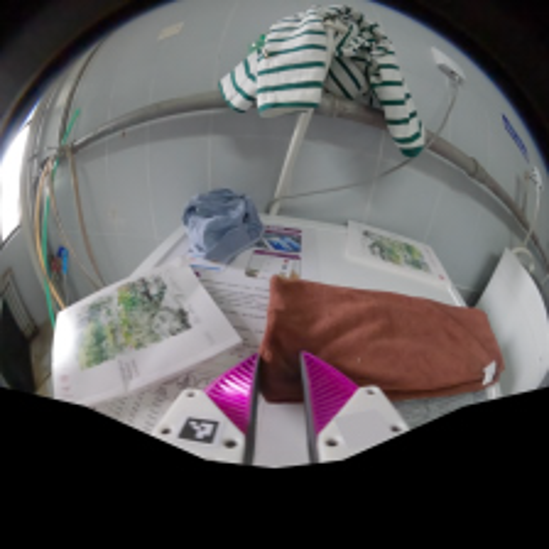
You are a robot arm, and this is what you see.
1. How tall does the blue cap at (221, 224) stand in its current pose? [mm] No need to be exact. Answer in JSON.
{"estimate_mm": 58}
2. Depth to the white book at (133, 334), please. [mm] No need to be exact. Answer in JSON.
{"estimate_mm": 184}
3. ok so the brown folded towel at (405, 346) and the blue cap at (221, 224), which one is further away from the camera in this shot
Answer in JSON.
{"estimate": "blue cap"}
